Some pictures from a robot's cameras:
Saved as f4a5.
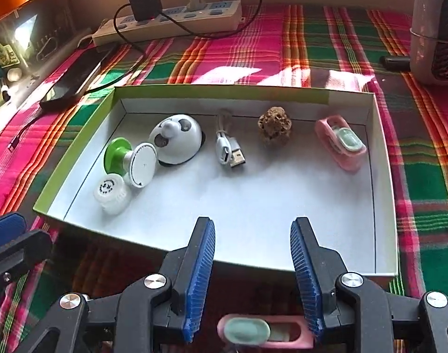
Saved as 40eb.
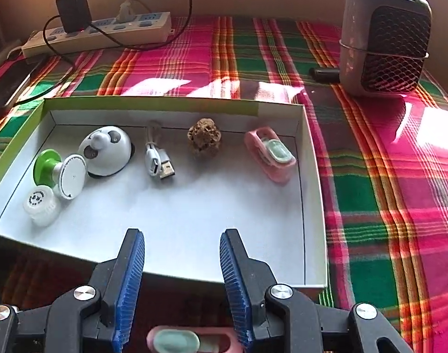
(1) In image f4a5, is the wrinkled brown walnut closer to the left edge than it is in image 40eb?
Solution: no
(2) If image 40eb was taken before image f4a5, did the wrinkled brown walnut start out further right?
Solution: no
